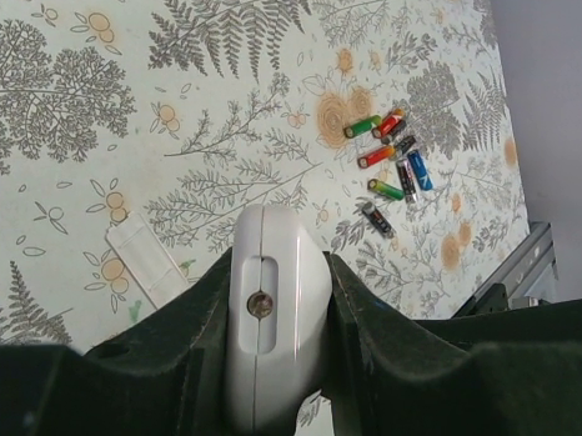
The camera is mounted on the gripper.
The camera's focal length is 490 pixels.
(1) Depth of the spot at (406,252) from the viewer, in inches?
Solution: 18.2 inches
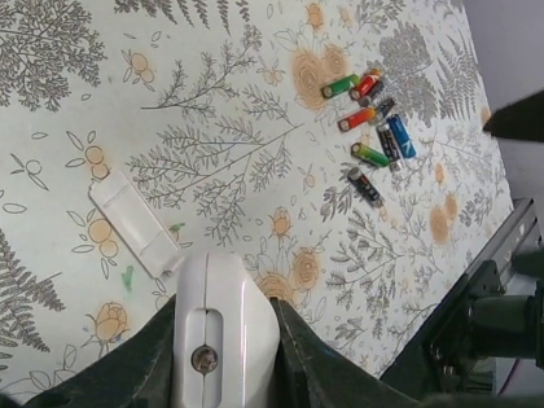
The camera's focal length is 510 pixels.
(2) Depth of the spot at (12,373) from the viewer, in inches?
Solution: 7.7 inches
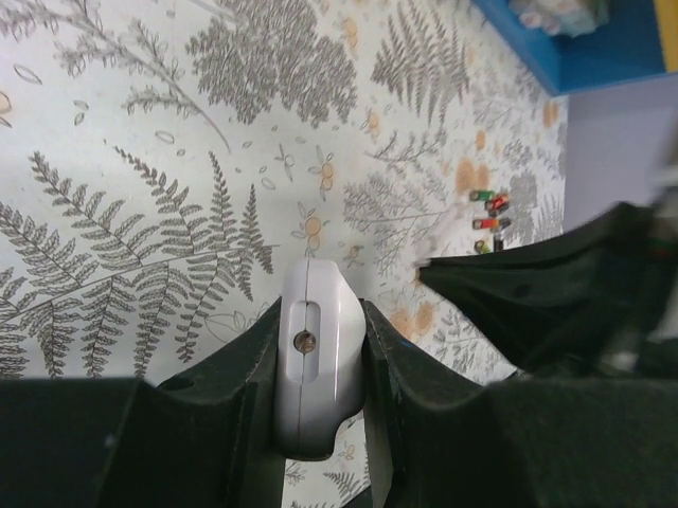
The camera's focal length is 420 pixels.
(3) Depth of the spot at (459,107) from the viewer, in inches?
Solution: 15.0 inches
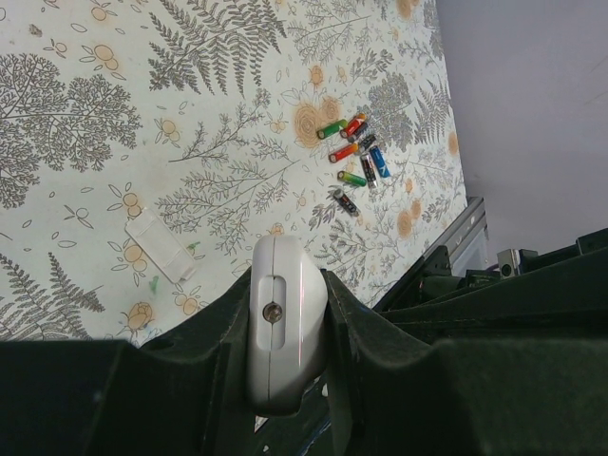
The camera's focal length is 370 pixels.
(4) Depth of the spot at (282,86) from the viewer, in inches?
Solution: 13.8 inches
